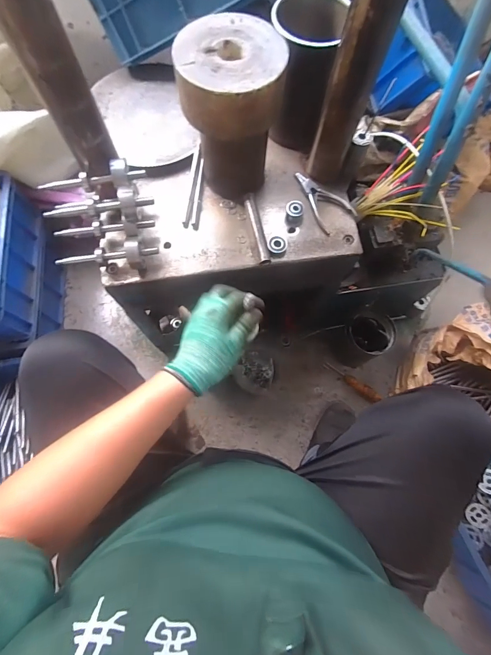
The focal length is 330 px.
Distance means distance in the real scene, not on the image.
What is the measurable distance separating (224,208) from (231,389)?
1.682 ft

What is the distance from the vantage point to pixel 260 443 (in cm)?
90.2

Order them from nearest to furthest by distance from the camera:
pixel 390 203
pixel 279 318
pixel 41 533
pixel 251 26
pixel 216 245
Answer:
pixel 41 533
pixel 251 26
pixel 216 245
pixel 390 203
pixel 279 318

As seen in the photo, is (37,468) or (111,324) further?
(111,324)

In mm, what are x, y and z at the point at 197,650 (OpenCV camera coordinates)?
(-30, 202, 205)

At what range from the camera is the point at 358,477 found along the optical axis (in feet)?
1.637

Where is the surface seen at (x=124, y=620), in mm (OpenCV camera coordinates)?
(-79, 191, 213)

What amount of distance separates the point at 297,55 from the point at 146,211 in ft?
1.161

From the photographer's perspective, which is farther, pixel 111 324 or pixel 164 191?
pixel 111 324

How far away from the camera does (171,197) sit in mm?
608

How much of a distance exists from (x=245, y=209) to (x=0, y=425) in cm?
79.0

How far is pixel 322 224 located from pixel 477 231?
0.942 metres

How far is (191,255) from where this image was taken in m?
0.572

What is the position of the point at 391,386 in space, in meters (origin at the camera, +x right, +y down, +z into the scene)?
(0.417, 0.170, 0.935)

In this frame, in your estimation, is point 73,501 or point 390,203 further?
point 390,203

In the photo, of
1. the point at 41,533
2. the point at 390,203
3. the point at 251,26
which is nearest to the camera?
the point at 41,533

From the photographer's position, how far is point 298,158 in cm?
65.2

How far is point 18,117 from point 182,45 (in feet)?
1.931

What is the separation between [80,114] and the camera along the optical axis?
0.448 m

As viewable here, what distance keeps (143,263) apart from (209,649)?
1.572 ft

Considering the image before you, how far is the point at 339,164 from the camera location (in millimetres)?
600

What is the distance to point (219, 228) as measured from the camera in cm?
59.4

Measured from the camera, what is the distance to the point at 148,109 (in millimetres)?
645
